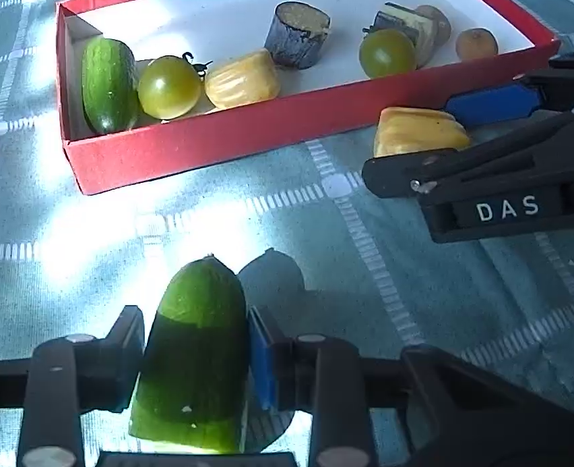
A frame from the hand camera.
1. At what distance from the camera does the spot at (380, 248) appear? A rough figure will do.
approximately 9 in
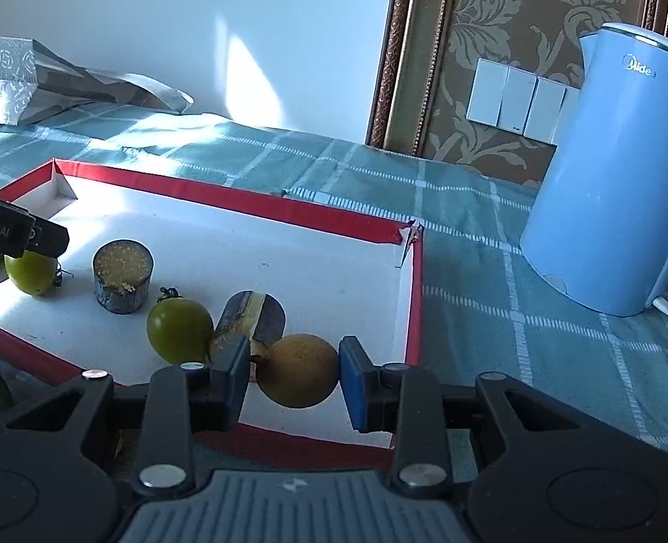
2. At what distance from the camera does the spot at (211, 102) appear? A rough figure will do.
approximately 29 in
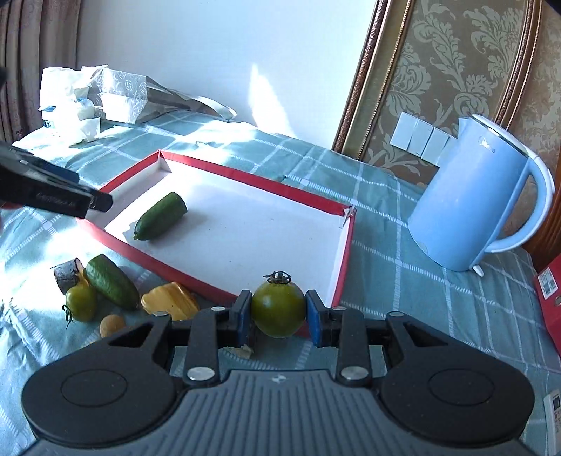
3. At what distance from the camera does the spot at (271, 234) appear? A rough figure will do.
approximately 13 in
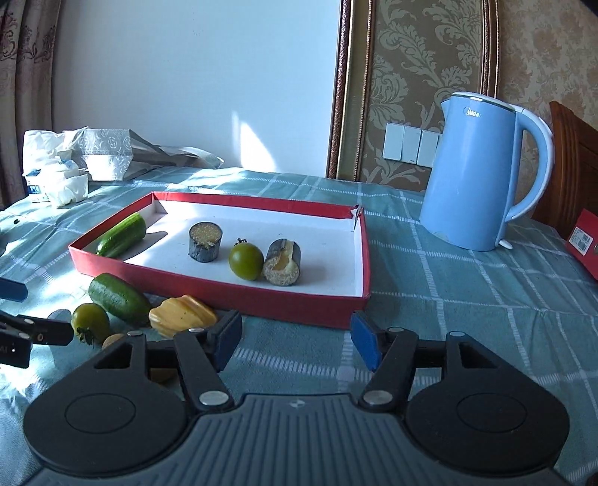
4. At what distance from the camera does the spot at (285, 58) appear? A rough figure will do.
approximately 24 in
